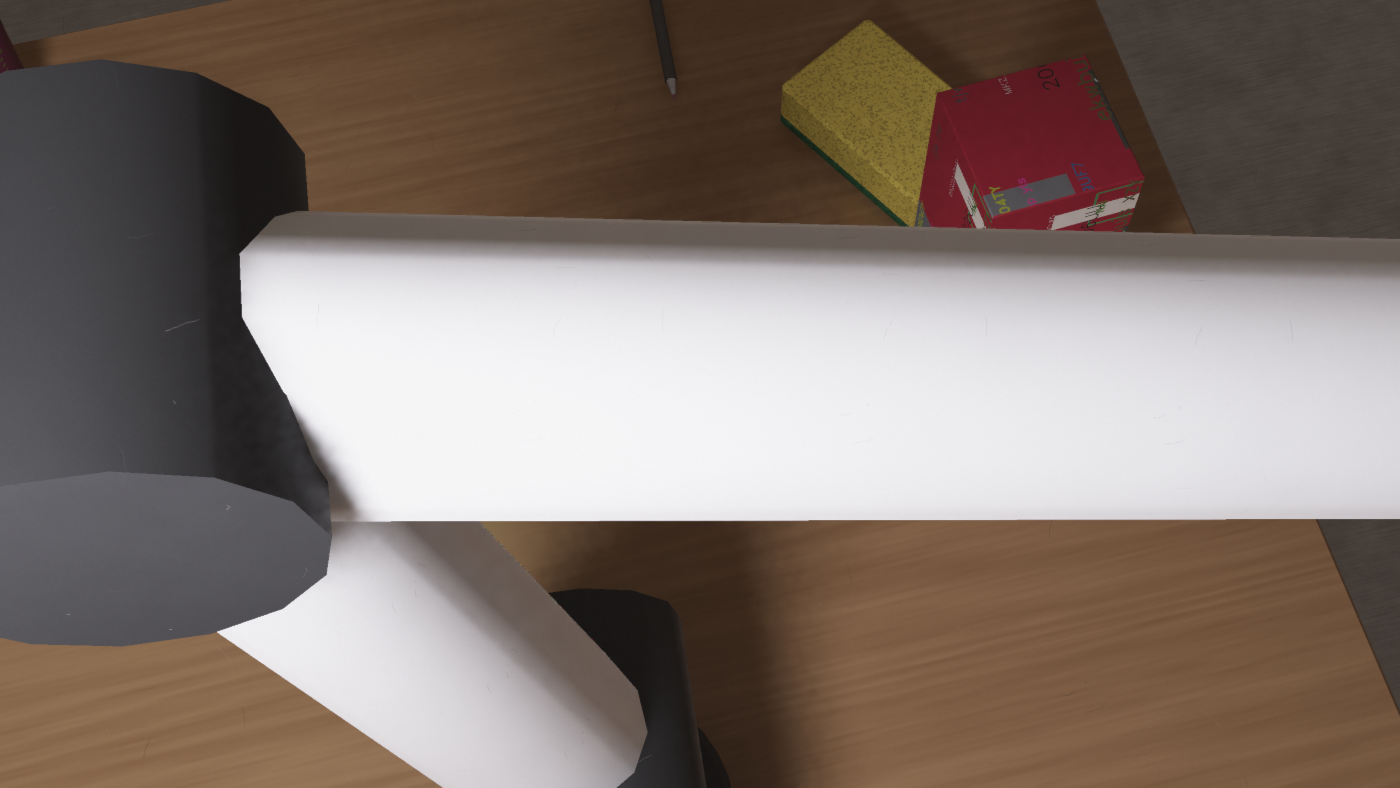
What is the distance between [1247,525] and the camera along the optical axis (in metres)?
1.072

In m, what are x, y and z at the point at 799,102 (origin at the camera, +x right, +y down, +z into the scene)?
(0.055, -0.161, 1.152)

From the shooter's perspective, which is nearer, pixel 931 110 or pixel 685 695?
pixel 685 695

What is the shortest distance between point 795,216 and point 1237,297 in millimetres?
610

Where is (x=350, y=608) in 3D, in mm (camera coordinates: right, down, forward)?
(-102, 63, 610)

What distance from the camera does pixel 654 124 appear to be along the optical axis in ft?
3.890

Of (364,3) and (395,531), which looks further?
(364,3)

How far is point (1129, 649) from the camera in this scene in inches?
41.01

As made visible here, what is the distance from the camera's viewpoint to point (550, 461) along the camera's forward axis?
20.66 inches

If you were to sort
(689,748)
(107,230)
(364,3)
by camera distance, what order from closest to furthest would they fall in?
(107,230), (689,748), (364,3)

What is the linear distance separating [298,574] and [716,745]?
517 mm

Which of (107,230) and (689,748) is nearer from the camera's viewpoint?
(107,230)

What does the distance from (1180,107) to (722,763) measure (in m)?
1.141

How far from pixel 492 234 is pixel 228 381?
0.081 metres

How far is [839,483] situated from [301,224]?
15.3 centimetres

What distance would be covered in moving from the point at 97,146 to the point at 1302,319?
31.4 cm

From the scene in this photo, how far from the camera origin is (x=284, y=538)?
20.09 inches

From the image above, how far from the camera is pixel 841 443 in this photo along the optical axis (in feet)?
1.762

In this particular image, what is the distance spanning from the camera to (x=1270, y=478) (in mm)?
567

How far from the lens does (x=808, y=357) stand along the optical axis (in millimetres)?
531

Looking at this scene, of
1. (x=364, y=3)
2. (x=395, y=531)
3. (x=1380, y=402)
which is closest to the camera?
(x=1380, y=402)

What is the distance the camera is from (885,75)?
1159 mm

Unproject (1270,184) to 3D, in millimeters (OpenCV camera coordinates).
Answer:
(519, -191, 1903)
